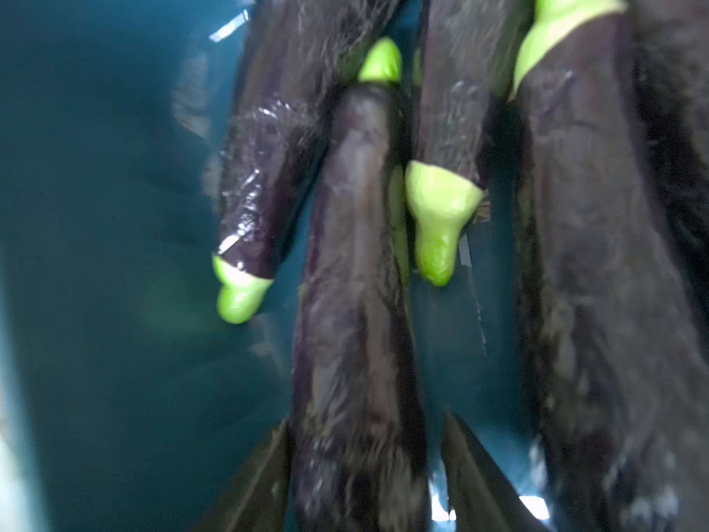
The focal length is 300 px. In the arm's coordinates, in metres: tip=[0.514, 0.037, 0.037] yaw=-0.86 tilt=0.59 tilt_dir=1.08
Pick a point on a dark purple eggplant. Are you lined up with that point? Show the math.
Dark purple eggplant: pixel (309, 41)
Going straight down, the gripper lands at: (366, 435)
Gap right in the picture ~ -0.013 m
Gap up in the picture ~ 0.112 m
Picture right, in the arm's axes = (cos(yaw), sin(yaw)) = (cos(-0.86), sin(-0.86)) = (0.652, -0.758)
Picture up, in the arm's axes = (-sin(yaw), cos(yaw)) = (0.758, 0.652)
Move = gap right * picture right + gap up * picture up = -0.013 * (0.652, -0.758) + 0.112 * (0.758, 0.652) = (0.076, 0.083) m
Target = tip + move = (0.514, 0.037) + (0.076, 0.083) = (0.590, 0.120) m
Distance to move = sqrt(0.076**2 + 0.083**2) = 0.113 m
Lined up (within 0.02 m)? 0.113 >= 0.02, so no
